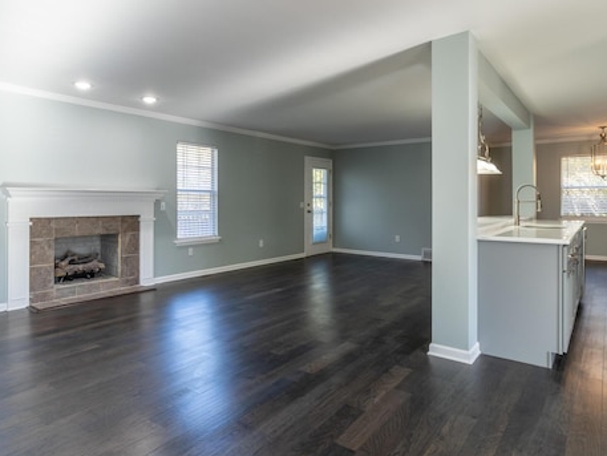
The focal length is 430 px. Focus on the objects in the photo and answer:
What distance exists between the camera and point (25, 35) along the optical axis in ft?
10.1

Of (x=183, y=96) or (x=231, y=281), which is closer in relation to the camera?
(x=183, y=96)

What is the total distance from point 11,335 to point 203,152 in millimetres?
3889

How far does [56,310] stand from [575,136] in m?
8.82

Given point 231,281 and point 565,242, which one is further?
point 231,281

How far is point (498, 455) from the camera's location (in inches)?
79.3

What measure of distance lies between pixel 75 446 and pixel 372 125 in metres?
6.09

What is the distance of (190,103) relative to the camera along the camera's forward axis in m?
5.26

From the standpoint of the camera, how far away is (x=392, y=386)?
2.73 m

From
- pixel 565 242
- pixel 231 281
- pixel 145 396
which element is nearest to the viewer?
pixel 145 396

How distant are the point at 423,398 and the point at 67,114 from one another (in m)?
4.75

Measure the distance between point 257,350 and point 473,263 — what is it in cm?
175

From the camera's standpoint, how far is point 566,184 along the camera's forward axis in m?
8.59

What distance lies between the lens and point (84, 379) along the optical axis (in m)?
2.71

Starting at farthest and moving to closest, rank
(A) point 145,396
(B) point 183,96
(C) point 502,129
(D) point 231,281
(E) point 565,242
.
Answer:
(C) point 502,129 > (D) point 231,281 > (B) point 183,96 > (E) point 565,242 > (A) point 145,396

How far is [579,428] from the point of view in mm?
2283

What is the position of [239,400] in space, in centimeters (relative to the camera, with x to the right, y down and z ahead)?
(-37, 101, 248)

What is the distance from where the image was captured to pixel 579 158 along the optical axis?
8447 mm

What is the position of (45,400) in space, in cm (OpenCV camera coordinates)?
(-150, 101, 240)

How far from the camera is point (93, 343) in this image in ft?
11.2

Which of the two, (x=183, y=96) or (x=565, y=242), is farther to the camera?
(x=183, y=96)

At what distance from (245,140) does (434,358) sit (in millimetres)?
5156

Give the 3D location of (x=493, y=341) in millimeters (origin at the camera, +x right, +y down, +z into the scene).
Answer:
(1415, 851, 3346)
